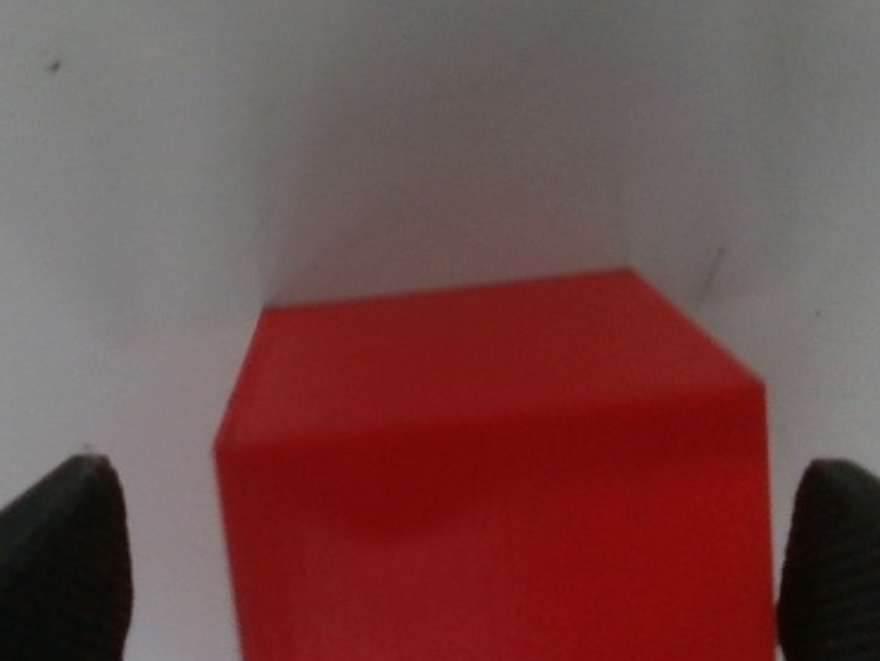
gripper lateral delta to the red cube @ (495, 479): right 4 mm
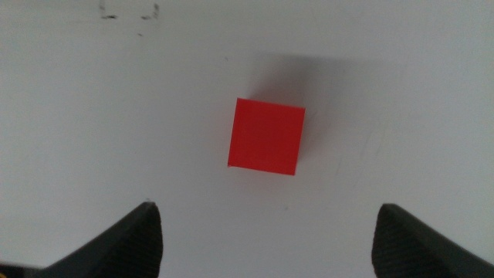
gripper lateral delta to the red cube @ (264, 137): right 7 mm
